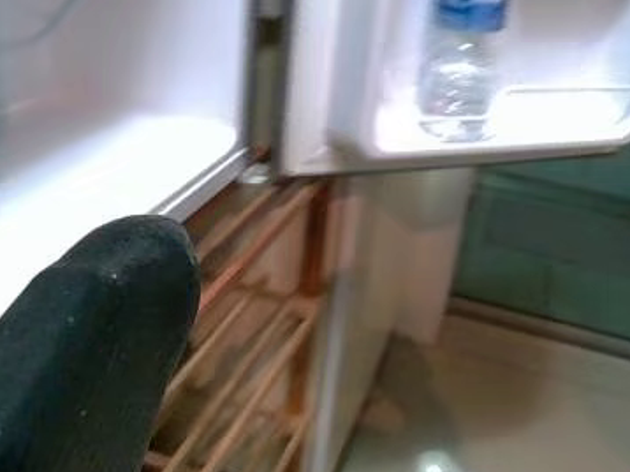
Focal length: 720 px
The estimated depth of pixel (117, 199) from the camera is 55.6 centimeters.
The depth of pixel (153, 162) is 61.5 centimeters.
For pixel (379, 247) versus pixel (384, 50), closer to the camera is pixel (384, 50).
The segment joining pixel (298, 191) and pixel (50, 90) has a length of 25.0 centimeters.
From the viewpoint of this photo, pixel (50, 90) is 67.6 centimeters away.
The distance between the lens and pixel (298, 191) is 68.0 centimeters.
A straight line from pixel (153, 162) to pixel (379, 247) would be 44.0 centimeters long.
